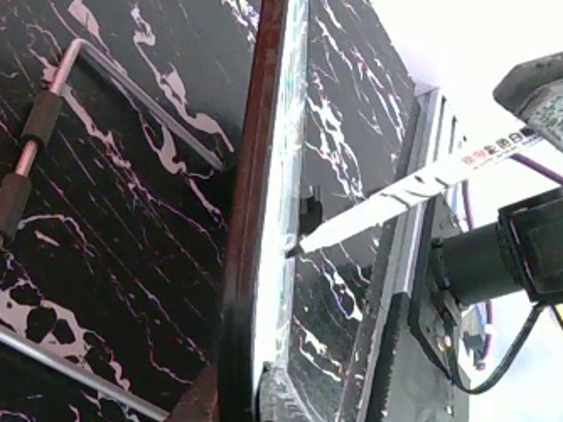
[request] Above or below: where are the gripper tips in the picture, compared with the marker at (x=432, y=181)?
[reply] below
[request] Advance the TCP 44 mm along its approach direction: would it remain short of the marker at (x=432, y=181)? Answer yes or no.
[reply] yes
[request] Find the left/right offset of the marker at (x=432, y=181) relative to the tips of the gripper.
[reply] right: 0.07 m
